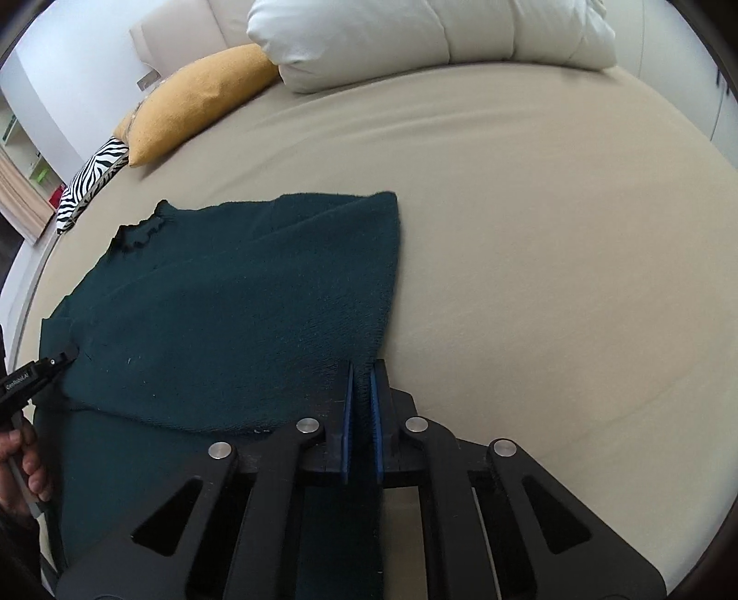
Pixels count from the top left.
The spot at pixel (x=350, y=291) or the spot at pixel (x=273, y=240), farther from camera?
the spot at pixel (x=273, y=240)
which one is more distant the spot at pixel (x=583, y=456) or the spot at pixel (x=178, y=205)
the spot at pixel (x=178, y=205)
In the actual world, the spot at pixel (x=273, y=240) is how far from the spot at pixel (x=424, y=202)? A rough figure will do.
~100 millimetres
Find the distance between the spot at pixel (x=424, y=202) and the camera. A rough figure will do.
~171 millimetres
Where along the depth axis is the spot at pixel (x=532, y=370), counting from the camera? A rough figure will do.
~110 millimetres
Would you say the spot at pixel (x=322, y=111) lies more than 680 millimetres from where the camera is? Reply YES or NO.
NO
